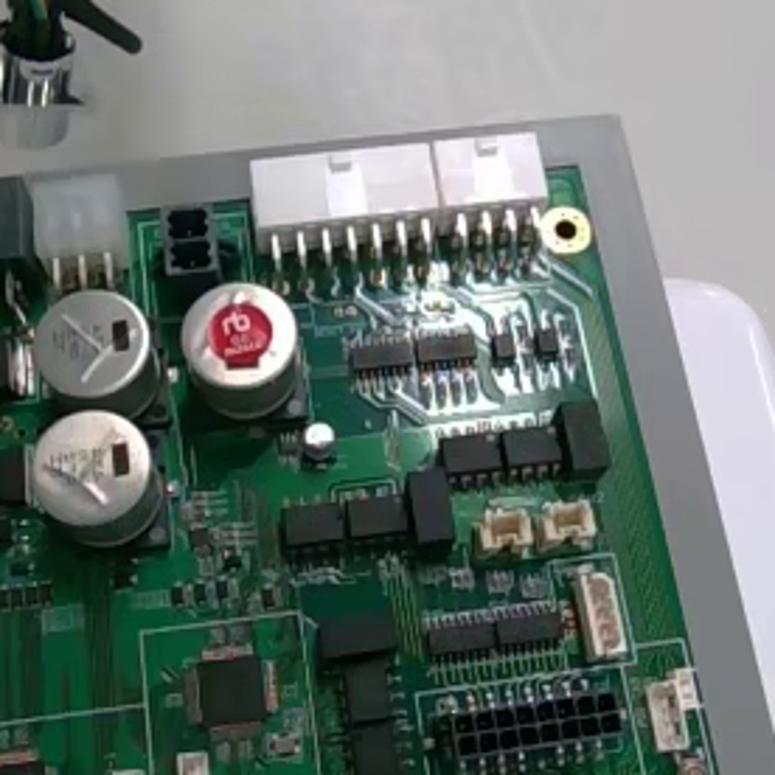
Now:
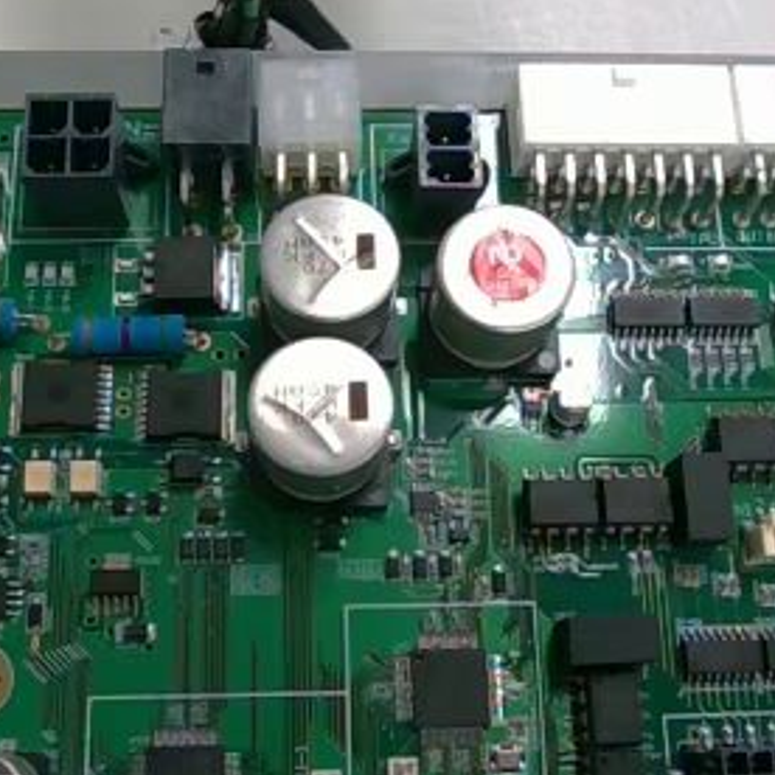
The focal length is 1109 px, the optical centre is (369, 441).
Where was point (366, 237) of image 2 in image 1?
[120, 323]
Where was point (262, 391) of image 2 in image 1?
[41, 460]
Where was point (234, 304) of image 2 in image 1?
[30, 389]
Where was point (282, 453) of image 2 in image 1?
[61, 510]
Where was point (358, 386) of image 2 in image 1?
[119, 447]
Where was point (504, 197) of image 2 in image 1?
[249, 274]
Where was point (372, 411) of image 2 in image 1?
[132, 466]
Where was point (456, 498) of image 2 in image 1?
[228, 531]
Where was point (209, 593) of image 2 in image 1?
[24, 634]
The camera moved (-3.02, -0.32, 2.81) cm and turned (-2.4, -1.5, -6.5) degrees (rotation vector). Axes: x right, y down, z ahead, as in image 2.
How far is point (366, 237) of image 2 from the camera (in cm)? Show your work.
In image 1: (120, 323)
Lens distortion: small
Without the rotation = (120, 323) rotated by (2.4, 1.5, 6.5) degrees = (166, 251)
Parallax in x = 166 - 366 = -200 px
Pixels from centre = 166 - 369 = -203 px
Depth = (focal length · move right - pixels from centre · move ahead) / parallax = (1109 · (-3.02) - (-203) · 2.81) / (-200) = (-3349.18 - (-570.43)) / (-200) = -2778.75 / (-200) = 13.9 cm
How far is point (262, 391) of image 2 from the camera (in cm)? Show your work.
In image 1: (41, 460)
Lens distortion: small
Without the rotation = (41, 460) rotated by (2.4, 1.5, 6.5) degrees = (75, 378)
Parallax in x = 75 - 262 = -187 px
Pixels from centre = 75 - 369 = -294 px
Depth = (focal length · move right - pixels from centre · move ahead) / parallax = (1109 · (-3.02) - (-294) · 2.81) / (-187) = (-3349.18 - (-826.14)) / (-187) = -2523.04 / (-187) = 13.5 cm
